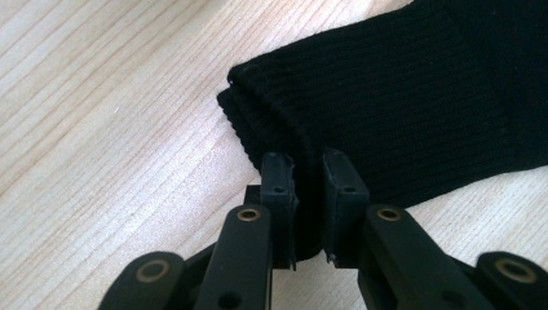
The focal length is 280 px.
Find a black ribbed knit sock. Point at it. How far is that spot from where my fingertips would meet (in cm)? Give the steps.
Where the fingertips would meet: at (298, 173), depth ≈ 11.4 cm
Black ribbed knit sock: at (411, 88), depth ≈ 9.8 cm
Ahead = object depth - fingertip depth = 9.8 - 11.4 = -1.6 cm
Right of the fingertips ≈ 3.9 cm
Down from the fingertips ≈ -3.1 cm
Total distance = √(ahead² + right² + down²) = √((-1.6)² + 3.9² + (-3.1)²) = 5.2 cm
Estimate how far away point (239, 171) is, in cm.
11.5
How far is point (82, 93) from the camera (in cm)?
11.7
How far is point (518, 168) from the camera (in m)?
0.114
